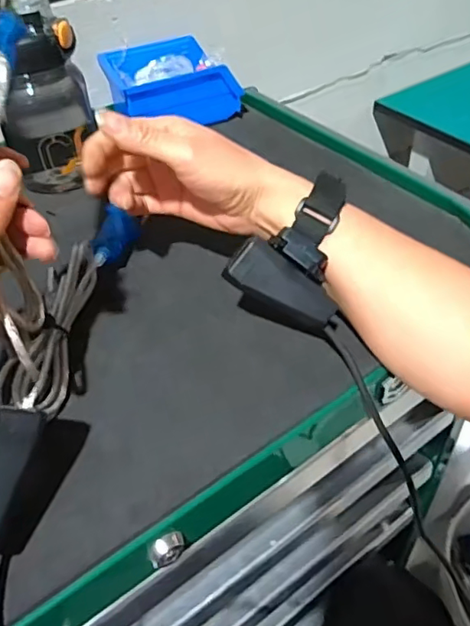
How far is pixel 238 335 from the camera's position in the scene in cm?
40.2

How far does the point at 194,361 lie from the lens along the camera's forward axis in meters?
0.388

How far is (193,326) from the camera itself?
40.9 cm

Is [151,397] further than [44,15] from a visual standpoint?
No

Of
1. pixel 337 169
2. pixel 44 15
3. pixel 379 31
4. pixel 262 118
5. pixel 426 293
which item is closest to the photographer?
pixel 426 293

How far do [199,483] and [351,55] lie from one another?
2.566ft

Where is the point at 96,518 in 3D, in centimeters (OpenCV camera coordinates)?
(-7.6, 11.1, 31.0)

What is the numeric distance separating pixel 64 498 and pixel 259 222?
0.208 m

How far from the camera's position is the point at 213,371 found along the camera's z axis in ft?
1.258

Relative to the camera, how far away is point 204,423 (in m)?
0.353

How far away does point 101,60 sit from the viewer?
1.939ft

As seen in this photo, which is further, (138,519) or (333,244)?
(333,244)

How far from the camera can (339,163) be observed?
0.549 m

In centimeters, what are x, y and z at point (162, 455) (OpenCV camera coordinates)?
(-4.3, 8.3, 33.4)

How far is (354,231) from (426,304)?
2.48 inches

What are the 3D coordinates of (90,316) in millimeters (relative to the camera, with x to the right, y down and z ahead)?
(-110, 2, 420)

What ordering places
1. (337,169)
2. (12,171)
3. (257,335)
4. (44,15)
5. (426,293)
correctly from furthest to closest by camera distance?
(337,169) > (44,15) > (257,335) > (426,293) > (12,171)

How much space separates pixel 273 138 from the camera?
59.3 centimetres

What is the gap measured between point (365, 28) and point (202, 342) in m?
0.693

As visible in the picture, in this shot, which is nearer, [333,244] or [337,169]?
[333,244]

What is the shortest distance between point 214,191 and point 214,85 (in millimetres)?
293

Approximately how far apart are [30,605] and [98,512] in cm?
5.2

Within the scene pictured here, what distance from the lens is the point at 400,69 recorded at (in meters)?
0.931
